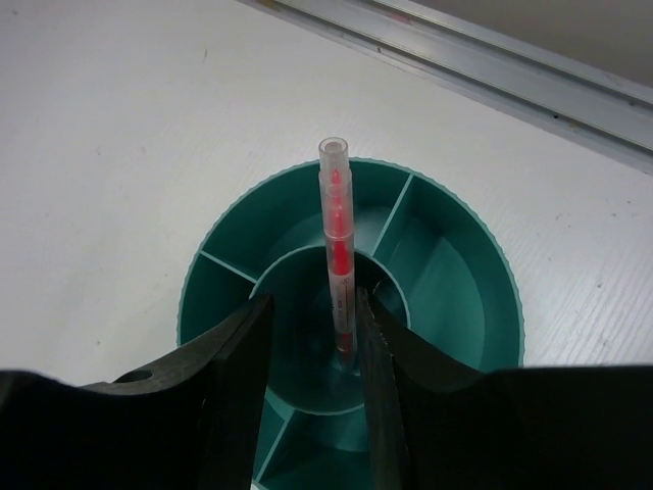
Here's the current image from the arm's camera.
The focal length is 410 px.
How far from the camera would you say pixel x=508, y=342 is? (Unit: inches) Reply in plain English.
Relative to the camera, pixel x=508, y=342 sits at a depth of 6.7 inches.
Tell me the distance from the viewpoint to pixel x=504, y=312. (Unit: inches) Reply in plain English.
Looking through the camera, pixel x=504, y=312 is about 6.8 inches away.
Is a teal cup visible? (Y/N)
Y
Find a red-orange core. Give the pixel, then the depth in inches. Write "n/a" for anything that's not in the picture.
x=338, y=245, 5.1 inches
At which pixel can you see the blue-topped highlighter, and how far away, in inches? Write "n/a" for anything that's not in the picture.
n/a
